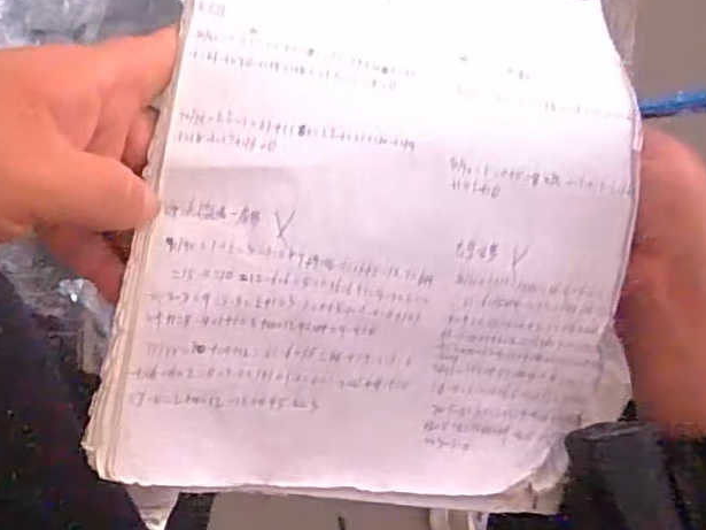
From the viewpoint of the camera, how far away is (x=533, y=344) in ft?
1.019

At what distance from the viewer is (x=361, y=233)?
27.7cm

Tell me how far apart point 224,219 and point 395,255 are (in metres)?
0.070

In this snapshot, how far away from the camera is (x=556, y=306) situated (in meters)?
0.309

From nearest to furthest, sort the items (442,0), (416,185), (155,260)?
(155,260) < (416,185) < (442,0)

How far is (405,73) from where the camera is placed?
0.293 metres

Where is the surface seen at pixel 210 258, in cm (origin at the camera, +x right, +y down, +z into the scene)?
(-5.4, -0.3, 26.3)

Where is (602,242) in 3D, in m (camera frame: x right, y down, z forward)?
(0.111, -0.011, 0.312)

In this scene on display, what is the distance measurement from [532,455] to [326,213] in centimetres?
14.4

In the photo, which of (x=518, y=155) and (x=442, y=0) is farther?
(x=442, y=0)

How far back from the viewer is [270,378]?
0.276m

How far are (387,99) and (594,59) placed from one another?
4.76 inches

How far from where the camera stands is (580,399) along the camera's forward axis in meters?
0.319

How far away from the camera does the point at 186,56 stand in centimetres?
26.5

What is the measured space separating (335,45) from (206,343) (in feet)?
0.435

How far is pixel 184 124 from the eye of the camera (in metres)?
0.261

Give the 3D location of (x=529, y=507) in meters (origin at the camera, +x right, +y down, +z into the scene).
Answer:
(0.077, 0.106, 0.314)

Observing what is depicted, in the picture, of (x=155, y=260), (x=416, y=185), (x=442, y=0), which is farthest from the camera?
(x=442, y=0)

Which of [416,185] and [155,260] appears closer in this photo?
[155,260]

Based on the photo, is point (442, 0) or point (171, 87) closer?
point (171, 87)

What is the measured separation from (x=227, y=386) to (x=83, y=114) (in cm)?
11.4

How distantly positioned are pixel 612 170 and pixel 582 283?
0.170ft

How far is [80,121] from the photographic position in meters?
0.226
